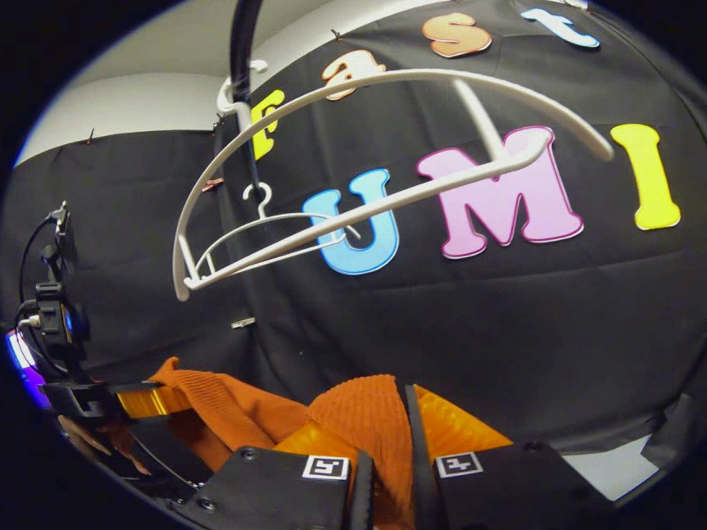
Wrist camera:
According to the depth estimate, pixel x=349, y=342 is 840 mm from the camera.
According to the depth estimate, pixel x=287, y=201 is 854 mm from the camera.
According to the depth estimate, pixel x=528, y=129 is 409 mm from the camera.
